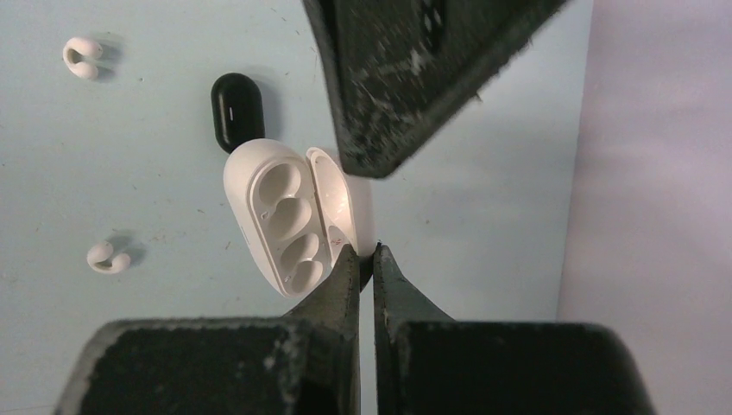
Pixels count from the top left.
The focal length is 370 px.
Please report the distance between the fingertips and the white case at [276, 211].
a) 22 millimetres
b) 44 millimetres
b
